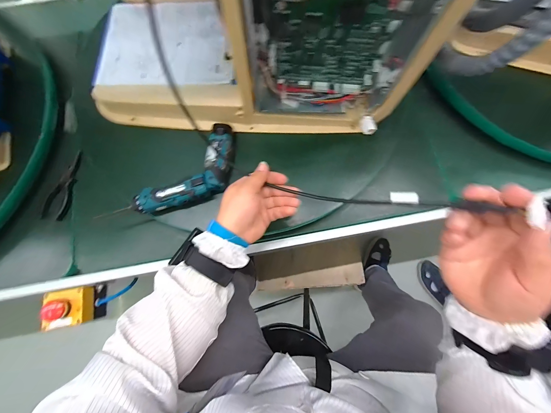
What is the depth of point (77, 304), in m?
0.451
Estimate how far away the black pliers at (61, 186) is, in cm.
49.8
